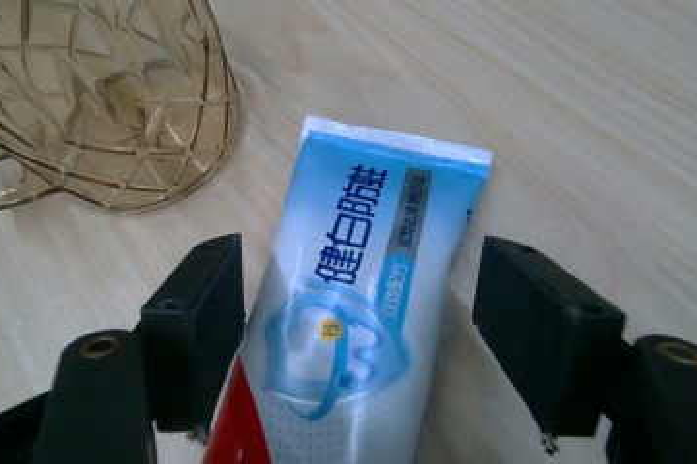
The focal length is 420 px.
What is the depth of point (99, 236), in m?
0.138
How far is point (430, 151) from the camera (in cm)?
12.9
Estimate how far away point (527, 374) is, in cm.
7.5
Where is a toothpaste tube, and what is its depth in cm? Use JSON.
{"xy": [326, 393], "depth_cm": 8.9}
